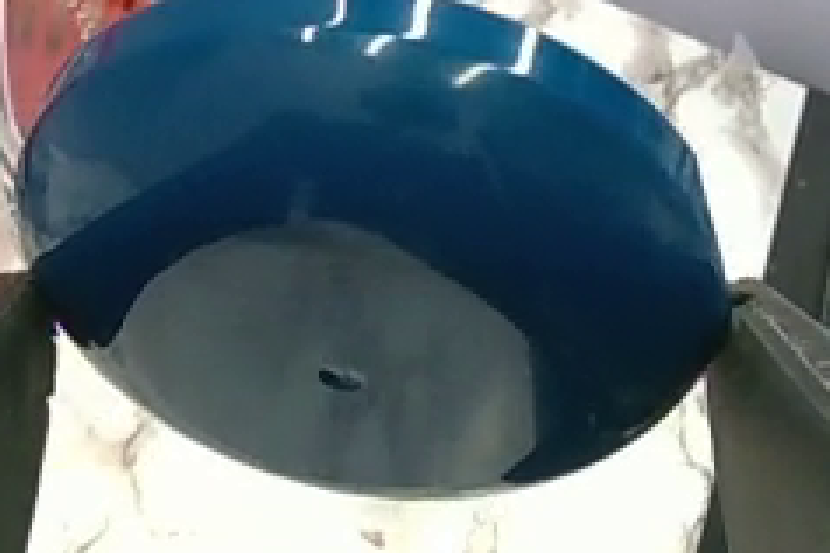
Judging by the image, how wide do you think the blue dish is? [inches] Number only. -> 2.6
